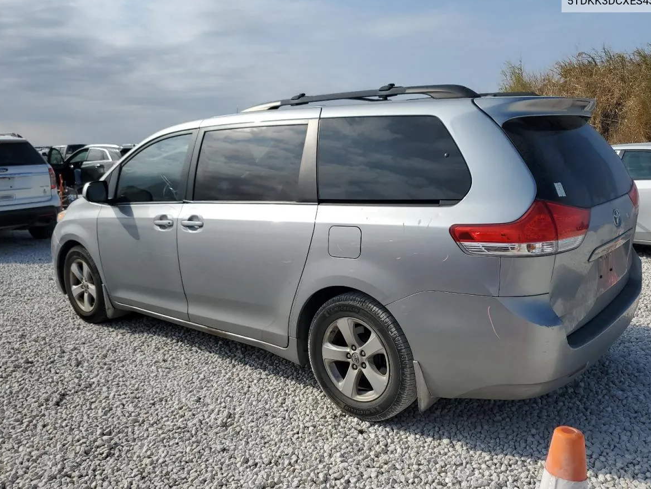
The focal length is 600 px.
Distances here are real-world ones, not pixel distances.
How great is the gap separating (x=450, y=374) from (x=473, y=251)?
0.66 m

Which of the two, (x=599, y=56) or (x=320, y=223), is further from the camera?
(x=599, y=56)

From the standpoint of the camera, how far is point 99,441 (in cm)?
336

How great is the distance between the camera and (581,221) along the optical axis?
9.47ft

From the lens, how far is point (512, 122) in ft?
9.84

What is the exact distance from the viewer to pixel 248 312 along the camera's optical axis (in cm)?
390

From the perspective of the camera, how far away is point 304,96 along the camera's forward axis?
410 centimetres

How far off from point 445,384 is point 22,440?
2424 millimetres

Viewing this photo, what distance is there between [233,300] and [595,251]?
88.0 inches

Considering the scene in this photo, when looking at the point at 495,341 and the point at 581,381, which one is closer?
the point at 495,341

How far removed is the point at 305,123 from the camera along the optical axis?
145 inches

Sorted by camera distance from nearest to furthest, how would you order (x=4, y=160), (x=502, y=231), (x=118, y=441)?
(x=502, y=231) → (x=118, y=441) → (x=4, y=160)

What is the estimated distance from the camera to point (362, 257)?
3172 mm

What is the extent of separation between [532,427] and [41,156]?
9697 mm

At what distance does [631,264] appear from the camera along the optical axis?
3696 mm

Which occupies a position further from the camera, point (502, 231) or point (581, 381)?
point (581, 381)

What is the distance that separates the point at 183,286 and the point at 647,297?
4.44 metres

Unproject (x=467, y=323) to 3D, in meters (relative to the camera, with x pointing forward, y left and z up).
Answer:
(2.87, -0.69, -0.38)

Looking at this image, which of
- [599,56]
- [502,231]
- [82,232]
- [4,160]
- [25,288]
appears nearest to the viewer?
[502,231]

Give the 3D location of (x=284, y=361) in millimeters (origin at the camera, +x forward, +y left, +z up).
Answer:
(4439, 304, -874)

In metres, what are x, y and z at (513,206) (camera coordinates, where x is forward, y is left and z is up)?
(2.76, -0.88, 0.18)

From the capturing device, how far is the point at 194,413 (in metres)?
3.67

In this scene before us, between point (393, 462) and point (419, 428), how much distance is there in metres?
0.39
